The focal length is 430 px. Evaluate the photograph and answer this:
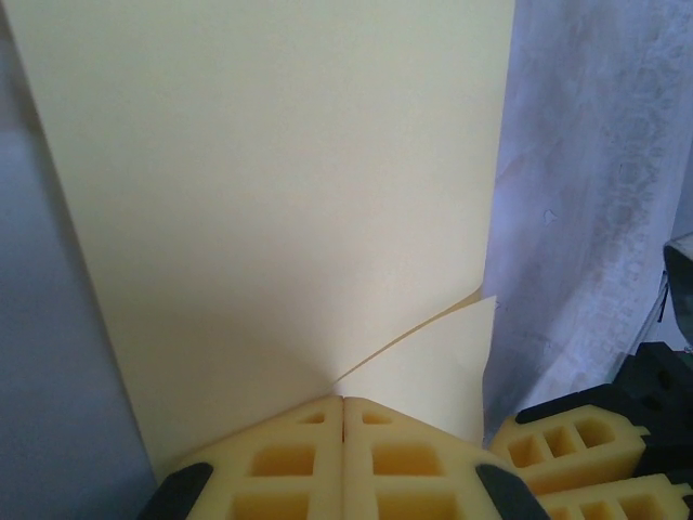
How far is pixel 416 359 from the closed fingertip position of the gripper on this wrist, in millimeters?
31

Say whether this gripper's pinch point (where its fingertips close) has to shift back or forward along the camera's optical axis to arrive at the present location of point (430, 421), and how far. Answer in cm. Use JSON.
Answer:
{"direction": "forward", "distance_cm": 3.4}

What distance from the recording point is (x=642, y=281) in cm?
40.5

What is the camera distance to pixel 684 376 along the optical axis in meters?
0.15

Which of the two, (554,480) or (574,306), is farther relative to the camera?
(574,306)

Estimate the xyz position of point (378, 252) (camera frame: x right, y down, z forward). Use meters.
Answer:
(0.009, -0.002, 0.095)

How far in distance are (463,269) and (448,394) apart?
4.0 centimetres

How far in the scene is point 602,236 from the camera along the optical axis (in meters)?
0.25

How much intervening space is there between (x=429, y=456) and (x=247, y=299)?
0.132 ft

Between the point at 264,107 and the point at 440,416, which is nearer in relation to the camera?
the point at 264,107

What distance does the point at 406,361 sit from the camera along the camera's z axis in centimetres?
11.2

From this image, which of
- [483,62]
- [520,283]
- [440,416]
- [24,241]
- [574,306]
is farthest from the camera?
[574,306]

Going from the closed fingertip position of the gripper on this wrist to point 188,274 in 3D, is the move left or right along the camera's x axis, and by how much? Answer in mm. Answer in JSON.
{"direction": "left", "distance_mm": 23}

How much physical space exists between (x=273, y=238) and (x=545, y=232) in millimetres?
139

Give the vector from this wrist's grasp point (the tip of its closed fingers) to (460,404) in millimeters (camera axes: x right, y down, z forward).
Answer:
(40, 13, 48)

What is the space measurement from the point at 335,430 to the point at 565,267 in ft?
0.57

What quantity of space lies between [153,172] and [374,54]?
50mm

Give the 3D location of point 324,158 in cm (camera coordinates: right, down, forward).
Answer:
(-0.3, -1.9, 7.8)

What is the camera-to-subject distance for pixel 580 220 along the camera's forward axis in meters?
0.21

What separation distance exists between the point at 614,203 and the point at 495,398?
159 millimetres

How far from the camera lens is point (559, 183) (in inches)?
6.83

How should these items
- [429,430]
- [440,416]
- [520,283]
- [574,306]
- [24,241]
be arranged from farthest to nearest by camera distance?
1. [574,306]
2. [520,283]
3. [440,416]
4. [429,430]
5. [24,241]

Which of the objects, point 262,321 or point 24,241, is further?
point 262,321

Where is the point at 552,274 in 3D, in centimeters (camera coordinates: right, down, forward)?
(9.7, 0.5, 19.3)

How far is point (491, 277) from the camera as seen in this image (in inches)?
5.65

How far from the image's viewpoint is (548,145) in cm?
15.7

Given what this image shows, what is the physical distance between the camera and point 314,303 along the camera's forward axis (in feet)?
0.28
